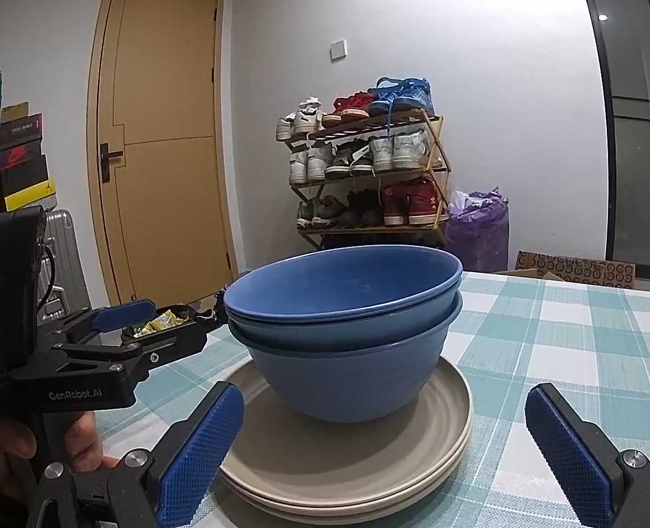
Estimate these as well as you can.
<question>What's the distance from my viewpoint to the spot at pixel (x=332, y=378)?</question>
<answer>around 177 mm</answer>
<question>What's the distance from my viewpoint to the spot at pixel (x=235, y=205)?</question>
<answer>around 2332 mm</answer>
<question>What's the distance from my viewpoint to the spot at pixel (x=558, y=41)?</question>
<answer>around 888 mm</answer>
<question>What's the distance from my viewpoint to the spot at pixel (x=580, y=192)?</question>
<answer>around 1005 mm</answer>
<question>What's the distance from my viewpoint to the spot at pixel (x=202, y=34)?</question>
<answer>around 1879 mm</answer>
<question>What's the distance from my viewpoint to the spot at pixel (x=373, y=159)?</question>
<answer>around 1251 mm</answer>
